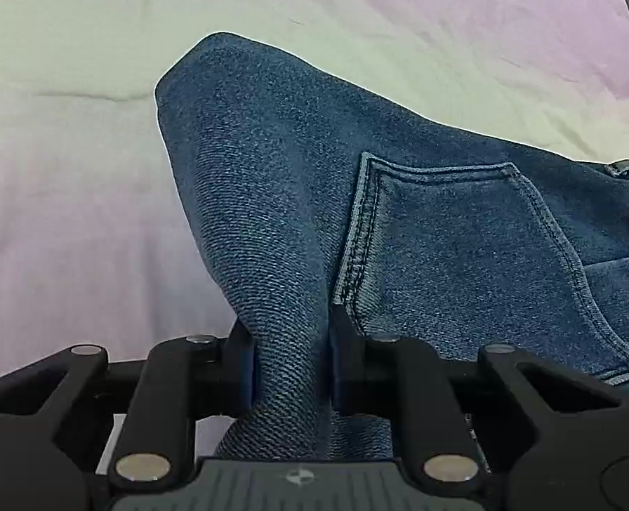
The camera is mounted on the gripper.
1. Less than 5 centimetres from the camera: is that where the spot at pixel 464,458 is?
Nope
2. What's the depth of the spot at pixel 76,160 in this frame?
Around 32 centimetres
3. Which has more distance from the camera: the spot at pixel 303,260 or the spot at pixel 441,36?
The spot at pixel 441,36
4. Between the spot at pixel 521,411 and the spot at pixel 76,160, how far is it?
Around 32 centimetres
